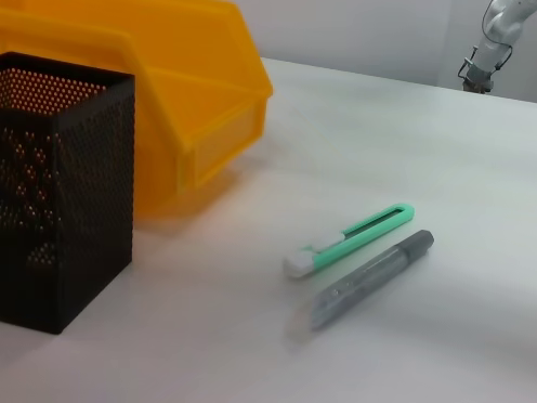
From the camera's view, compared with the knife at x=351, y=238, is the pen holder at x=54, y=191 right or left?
Left.
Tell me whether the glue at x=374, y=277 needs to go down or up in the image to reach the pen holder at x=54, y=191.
Up.
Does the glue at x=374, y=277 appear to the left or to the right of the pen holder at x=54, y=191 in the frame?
Right.
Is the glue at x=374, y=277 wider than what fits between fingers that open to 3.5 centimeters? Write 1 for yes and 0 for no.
0
